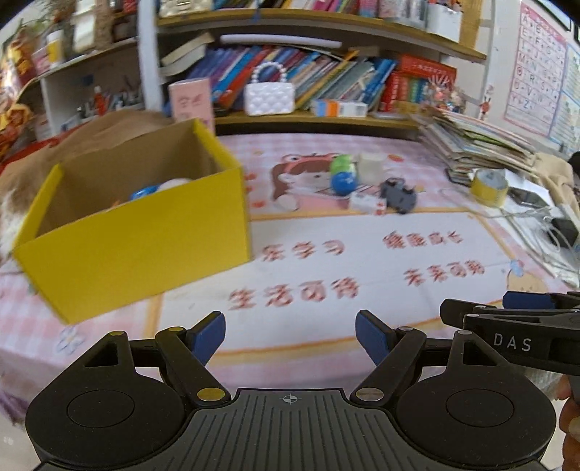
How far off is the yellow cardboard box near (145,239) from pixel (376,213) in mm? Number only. 308
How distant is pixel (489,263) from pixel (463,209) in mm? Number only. 138
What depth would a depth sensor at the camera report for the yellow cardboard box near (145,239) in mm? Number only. 217
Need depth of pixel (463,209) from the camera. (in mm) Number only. 416
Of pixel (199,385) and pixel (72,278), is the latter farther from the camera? yes
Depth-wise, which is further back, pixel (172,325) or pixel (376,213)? pixel (376,213)
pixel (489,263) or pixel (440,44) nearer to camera pixel (489,263)
